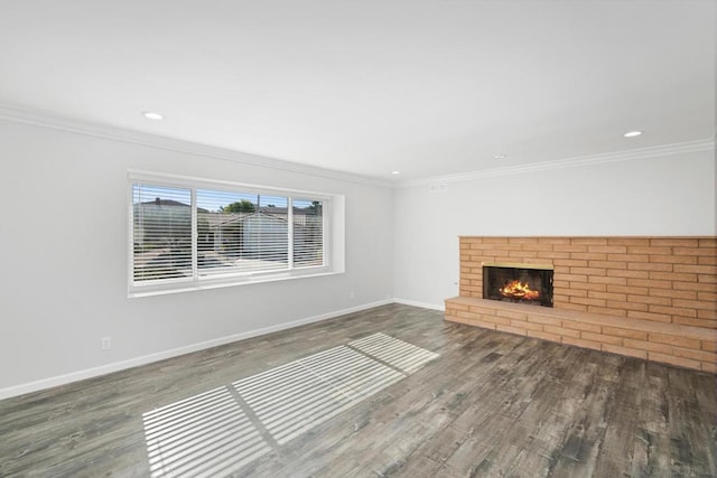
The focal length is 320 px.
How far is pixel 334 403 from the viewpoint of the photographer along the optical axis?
264 cm

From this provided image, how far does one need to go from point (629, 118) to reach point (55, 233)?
213 inches

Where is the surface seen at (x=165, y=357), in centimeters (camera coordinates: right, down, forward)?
(-217, 133, 355)

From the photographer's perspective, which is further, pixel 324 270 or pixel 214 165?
pixel 324 270

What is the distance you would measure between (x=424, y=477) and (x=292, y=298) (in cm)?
332

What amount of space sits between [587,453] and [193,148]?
4526 millimetres

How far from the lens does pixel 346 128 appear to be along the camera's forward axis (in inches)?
125

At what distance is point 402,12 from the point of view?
5.03 ft

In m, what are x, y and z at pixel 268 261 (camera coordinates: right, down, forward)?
(-1.35, 0.33, 4.74)

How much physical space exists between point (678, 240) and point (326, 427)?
14.8 feet

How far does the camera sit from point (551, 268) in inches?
182

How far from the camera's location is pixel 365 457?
78.6 inches

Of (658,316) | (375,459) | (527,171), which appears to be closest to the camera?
(375,459)

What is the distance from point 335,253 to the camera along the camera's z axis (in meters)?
5.68

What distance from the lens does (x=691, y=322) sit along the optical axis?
370cm

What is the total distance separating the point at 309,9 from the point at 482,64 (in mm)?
1133

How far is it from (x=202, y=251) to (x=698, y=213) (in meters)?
6.01

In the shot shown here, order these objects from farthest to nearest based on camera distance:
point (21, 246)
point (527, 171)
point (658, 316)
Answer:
point (527, 171) > point (658, 316) > point (21, 246)

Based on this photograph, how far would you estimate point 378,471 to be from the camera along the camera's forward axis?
187 cm

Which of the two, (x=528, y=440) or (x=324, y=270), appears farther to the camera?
(x=324, y=270)

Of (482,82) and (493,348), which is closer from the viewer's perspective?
(482,82)

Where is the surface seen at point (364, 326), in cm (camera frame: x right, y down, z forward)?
(9, 133, 484)

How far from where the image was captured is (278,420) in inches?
95.0
